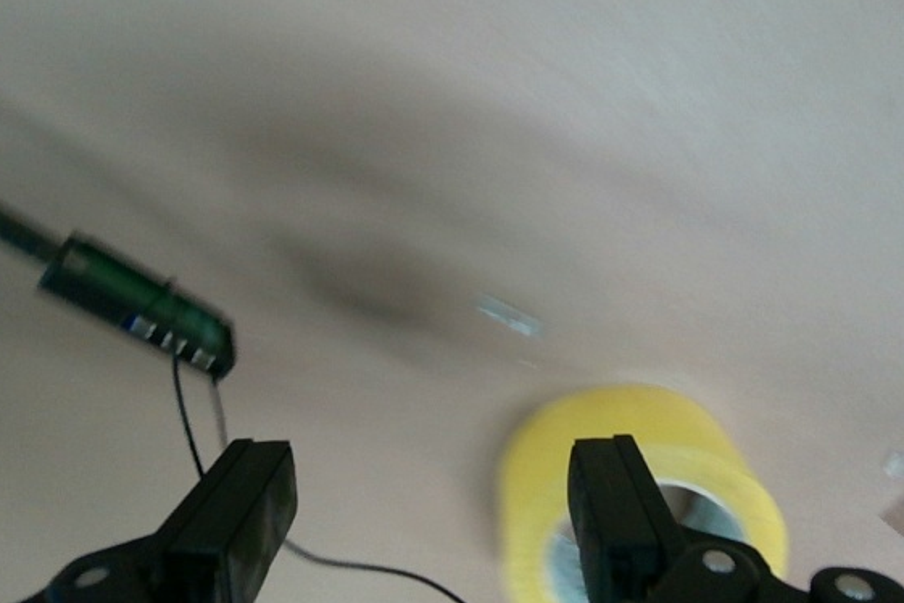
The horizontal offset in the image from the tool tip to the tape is 9.3 cm to the right.
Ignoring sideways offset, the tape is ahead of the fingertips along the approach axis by 7.0 cm.
